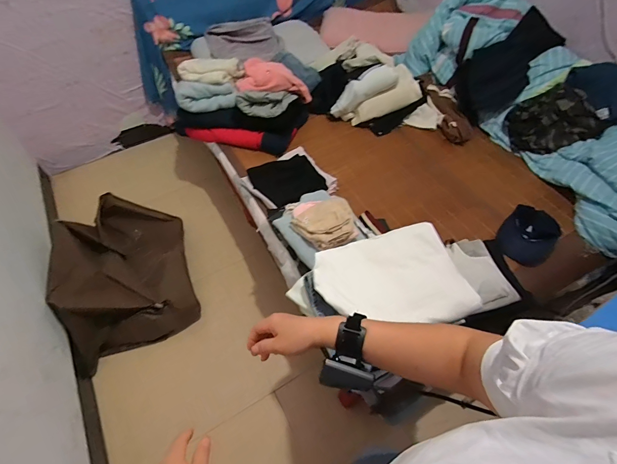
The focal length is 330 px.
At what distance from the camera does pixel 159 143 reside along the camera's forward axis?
2.167 metres

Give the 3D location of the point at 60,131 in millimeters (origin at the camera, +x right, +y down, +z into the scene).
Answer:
(-1364, -547, 1828)

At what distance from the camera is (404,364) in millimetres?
401

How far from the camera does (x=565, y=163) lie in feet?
4.133

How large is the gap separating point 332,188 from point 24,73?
1.584 metres

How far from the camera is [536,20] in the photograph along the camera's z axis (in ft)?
4.864

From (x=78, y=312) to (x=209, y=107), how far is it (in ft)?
3.190

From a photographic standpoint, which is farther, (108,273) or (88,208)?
(88,208)

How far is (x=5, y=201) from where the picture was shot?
1331 mm

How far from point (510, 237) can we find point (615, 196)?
1.154 feet

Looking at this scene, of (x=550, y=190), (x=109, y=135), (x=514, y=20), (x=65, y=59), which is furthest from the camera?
(x=109, y=135)

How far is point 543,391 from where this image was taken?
21.3cm

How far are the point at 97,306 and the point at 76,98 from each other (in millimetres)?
1216

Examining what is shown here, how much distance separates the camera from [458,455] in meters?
0.222

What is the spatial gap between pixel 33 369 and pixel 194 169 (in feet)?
4.467

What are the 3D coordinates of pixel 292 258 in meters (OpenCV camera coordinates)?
(-0.047, 0.078, 0.966)

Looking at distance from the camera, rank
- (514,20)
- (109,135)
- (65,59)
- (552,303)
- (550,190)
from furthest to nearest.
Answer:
(109,135), (65,59), (514,20), (550,190), (552,303)

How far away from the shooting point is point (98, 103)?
1856 mm

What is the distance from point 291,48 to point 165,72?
765mm

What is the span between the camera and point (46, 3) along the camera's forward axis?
4.882ft

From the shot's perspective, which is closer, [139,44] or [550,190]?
[550,190]

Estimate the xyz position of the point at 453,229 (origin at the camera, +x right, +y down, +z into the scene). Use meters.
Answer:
(0.549, -0.009, 1.242)

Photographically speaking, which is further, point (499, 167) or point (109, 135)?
point (109, 135)
